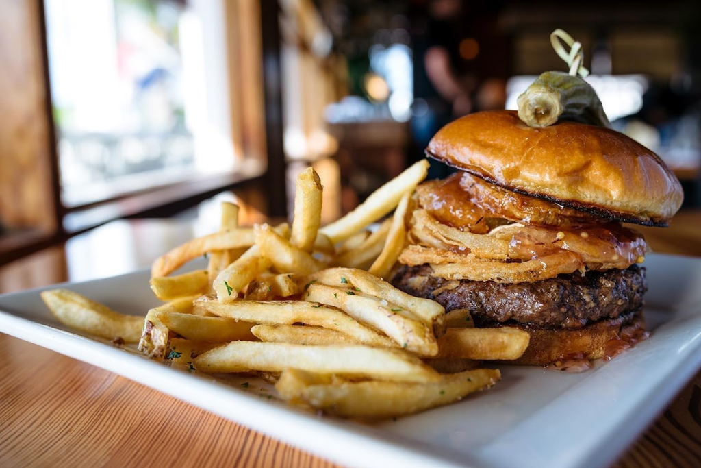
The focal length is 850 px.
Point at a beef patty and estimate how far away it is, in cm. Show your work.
Location: (534, 296)
Edge pixels: (391, 281), (642, 298)
Size in pixels = sqrt((642 - 391)^2 + (298 - 281)^2) = 252 px
Physical size ≈ 10.9 cm
Distance from the camera = focal length * physical size / size in pixels = 850 * 10.9 / 252 = 36.8 cm
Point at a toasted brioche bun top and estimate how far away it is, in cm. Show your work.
Location: (563, 165)
Edge pixels: (437, 133), (682, 196)
Size in pixels = sqrt((682 - 437)^2 + (196 - 133)^2) = 253 px
Physical size ≈ 10.8 cm
Distance from the camera = focal length * physical size / size in pixels = 850 * 10.8 / 253 = 36.3 cm
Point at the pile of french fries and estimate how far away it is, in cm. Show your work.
Location: (309, 312)
Edge pixels: (42, 294), (526, 336)
Size in pixels = sqrt((526 - 42)^2 + (336 - 294)^2) = 486 px
Physical size ≈ 19.4 cm
Distance from the camera = focal length * physical size / size in pixels = 850 * 19.4 / 486 = 33.9 cm
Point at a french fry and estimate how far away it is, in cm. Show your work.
Location: (317, 360)
Edge pixels: (195, 358), (439, 375)
Size in pixels = sqrt((439 - 195)^2 + (375 - 358)^2) = 245 px
Physical size ≈ 8.8 cm
Distance from the camera = focal length * physical size / size in pixels = 850 * 8.8 / 245 = 30.5 cm
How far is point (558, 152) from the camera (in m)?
0.357
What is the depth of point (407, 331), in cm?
30.2
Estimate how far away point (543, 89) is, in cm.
36.8
